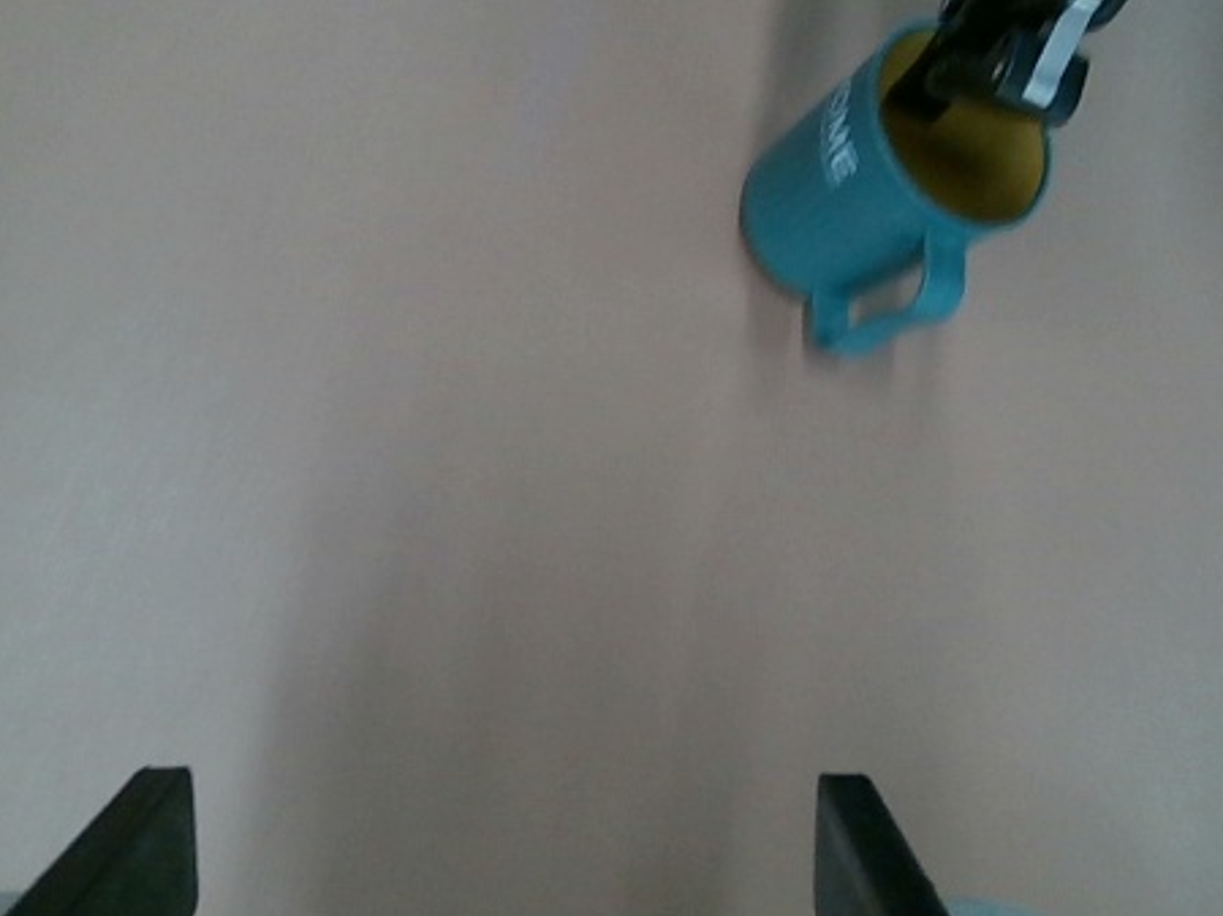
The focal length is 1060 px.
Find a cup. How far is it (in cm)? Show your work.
Position in the image: (868, 197)
Edge pixels: (816, 109), (964, 272)
Size in pixels = sqrt((964 - 816)^2 + (272 - 109)^2) = 220 px
Physical size: about 7.9 cm
Distance = focal length * physical size / size in pixels = 1060 * 7.9 / 220 = 38.1 cm
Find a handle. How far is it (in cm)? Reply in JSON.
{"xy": [849, 338], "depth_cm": 41.0}
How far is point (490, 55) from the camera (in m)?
0.43
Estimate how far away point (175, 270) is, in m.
0.37
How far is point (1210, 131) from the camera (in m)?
0.54
